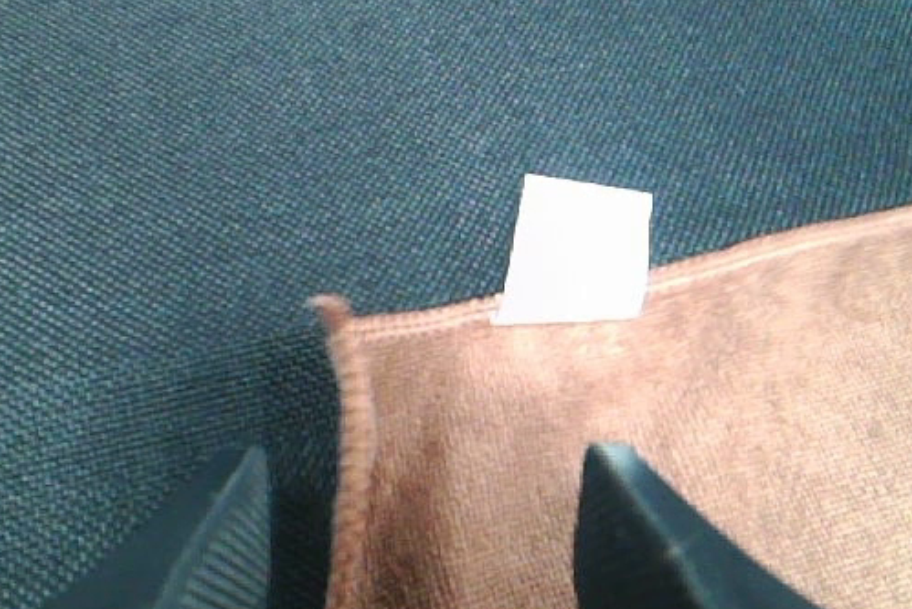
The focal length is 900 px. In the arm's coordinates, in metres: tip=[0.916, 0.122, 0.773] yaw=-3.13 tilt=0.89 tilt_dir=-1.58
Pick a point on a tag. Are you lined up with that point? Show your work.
Tag: at (576, 251)
Where the gripper would land if lowered straight down: (410, 570)
Error right in the image ≈ 0.034 m
Error up in the image ≈ 0.064 m
Image right, in the arm's axes = (cos(yaw), sin(yaw)) = (cos(-3.13), sin(-3.13)) = (-1.000, -0.012)
Image up, in the arm's axes = (-sin(yaw), cos(yaw)) = (0.012, -1.000)
Move = error right * image right + error up * image up = 0.034 * (-1.000, -0.012) + 0.064 * (0.012, -1.000) = (-0.033, -0.064) m
Target = tip + move = (0.916, 0.122) + (-0.033, -0.064) = (0.883, 0.058) m
Length of the move = sqrt((-0.033)^2 + (-0.064)^2) = 0.072 m
Lined up (within 0.02 m)? 0.072 >= 0.02, so no
